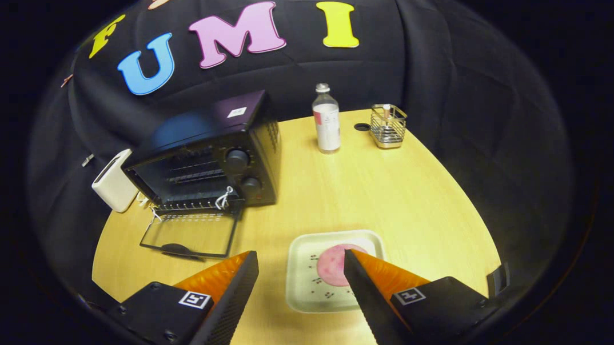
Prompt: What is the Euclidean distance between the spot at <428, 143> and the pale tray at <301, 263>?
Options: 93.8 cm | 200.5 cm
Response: 93.8 cm

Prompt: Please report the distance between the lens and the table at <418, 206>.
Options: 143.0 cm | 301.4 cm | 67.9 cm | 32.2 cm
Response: 32.2 cm

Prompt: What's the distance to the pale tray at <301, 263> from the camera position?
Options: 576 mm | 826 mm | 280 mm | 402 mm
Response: 280 mm

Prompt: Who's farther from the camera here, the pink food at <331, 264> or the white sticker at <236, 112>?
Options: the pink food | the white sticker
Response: the white sticker

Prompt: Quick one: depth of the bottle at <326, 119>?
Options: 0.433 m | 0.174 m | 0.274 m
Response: 0.433 m

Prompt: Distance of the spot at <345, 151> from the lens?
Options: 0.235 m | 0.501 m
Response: 0.501 m

